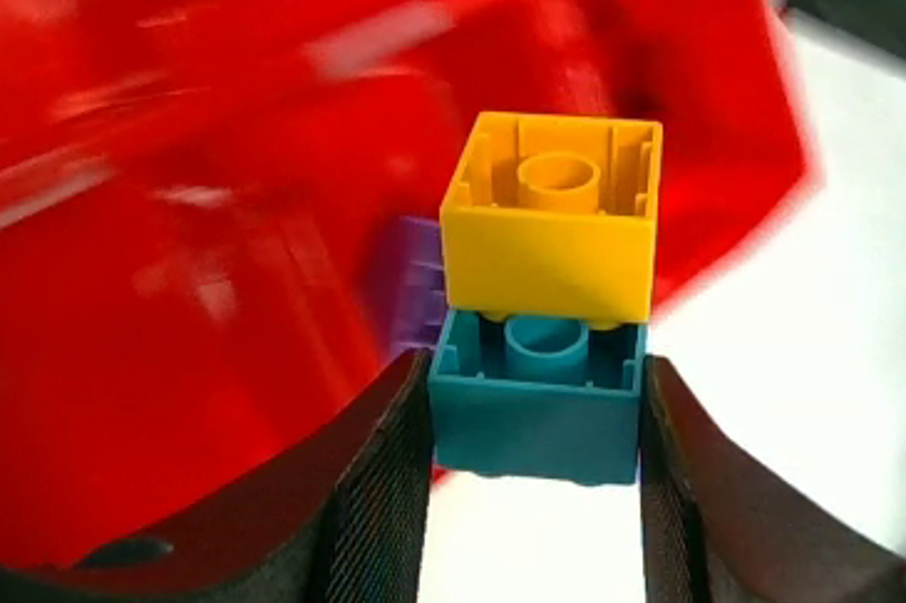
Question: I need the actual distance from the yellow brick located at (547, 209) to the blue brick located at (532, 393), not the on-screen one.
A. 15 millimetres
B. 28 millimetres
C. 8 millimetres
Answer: B

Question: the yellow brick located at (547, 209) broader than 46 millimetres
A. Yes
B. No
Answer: B

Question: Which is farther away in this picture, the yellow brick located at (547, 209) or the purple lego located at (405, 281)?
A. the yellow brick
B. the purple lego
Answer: B

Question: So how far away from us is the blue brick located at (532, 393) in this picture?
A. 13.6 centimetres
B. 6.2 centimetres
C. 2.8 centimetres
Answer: A

